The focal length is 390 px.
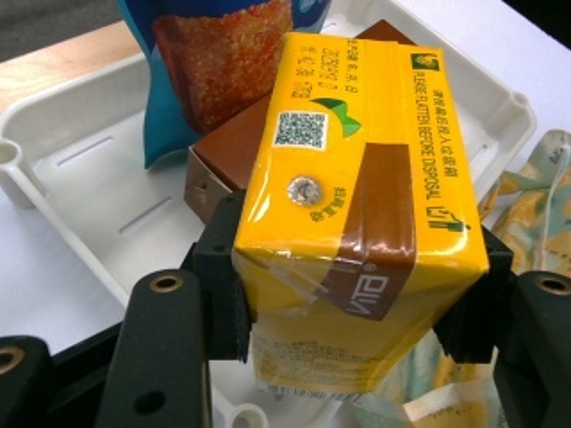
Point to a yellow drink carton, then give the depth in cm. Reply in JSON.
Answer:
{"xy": [363, 179], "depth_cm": 7.2}

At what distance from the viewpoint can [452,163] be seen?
7.5cm

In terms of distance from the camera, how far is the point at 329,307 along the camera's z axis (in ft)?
0.25

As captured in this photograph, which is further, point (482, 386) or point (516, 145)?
point (516, 145)

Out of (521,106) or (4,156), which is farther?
(521,106)

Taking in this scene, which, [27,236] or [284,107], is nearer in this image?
[284,107]

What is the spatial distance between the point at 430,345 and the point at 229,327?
0.15m

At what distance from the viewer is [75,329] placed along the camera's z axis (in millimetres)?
187

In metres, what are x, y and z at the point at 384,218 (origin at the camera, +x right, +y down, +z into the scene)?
(0.017, 0.001, 0.067)

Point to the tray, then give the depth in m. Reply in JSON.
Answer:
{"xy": [95, 179], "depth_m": 0.224}

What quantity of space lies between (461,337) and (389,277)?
1.02 inches

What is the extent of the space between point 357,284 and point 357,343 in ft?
0.09

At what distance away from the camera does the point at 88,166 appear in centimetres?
22.7

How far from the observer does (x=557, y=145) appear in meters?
0.24

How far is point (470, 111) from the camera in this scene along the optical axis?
333 millimetres

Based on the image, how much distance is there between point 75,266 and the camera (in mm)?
200

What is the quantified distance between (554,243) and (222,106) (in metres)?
0.18

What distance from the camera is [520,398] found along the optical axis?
2.56 inches

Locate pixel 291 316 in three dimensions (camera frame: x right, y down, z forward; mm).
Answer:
(1, 22, 82)
